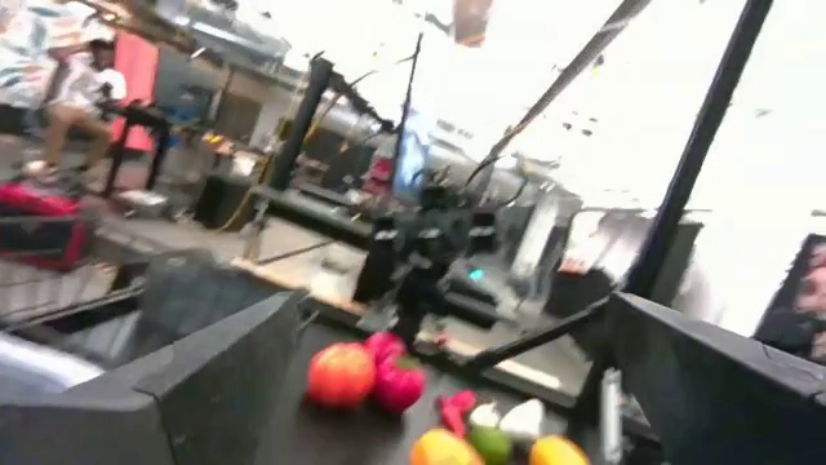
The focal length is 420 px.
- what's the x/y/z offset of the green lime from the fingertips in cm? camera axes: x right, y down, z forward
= 7.5, 22.2, 38.3
